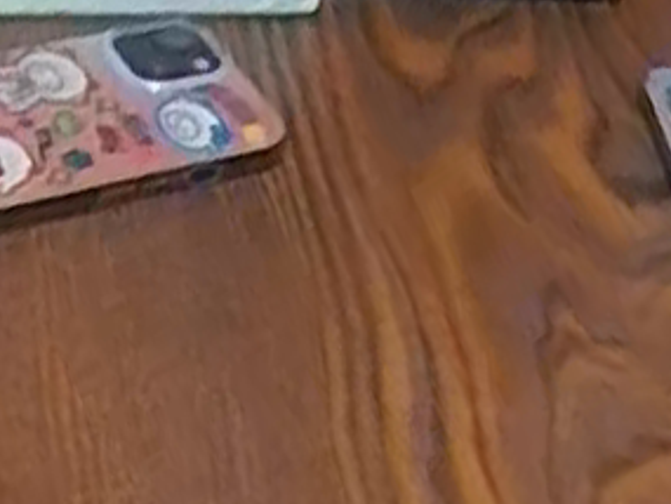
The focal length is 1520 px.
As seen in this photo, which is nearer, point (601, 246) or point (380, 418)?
point (380, 418)

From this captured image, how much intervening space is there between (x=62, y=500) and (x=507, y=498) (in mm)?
104

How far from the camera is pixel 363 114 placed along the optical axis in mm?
455

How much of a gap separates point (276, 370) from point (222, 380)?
0.014 m

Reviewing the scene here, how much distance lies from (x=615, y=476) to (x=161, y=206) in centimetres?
13.9

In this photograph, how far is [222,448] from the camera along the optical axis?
13.90 inches

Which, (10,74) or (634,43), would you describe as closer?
(10,74)

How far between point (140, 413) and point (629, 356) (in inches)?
5.10

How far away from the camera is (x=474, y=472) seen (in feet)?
1.194

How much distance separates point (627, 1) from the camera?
52.4 centimetres

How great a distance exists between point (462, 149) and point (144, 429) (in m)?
0.147

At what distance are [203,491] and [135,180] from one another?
0.103 metres

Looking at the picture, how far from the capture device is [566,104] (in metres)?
0.480

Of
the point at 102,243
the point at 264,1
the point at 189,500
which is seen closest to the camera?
the point at 189,500

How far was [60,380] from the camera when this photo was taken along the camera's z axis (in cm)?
35.7

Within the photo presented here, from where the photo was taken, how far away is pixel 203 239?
40.6cm

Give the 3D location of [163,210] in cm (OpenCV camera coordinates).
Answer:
(-4.7, -1.1, 41.1)

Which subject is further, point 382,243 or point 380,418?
point 382,243

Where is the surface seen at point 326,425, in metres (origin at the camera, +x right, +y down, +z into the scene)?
(-0.002, 0.042, 0.365)

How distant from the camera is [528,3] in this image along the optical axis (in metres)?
0.520

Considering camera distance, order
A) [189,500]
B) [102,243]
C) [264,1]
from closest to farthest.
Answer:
1. [189,500]
2. [102,243]
3. [264,1]

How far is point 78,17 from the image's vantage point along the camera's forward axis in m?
0.456

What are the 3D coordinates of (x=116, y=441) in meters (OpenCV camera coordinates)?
(-0.051, 0.044, 0.351)
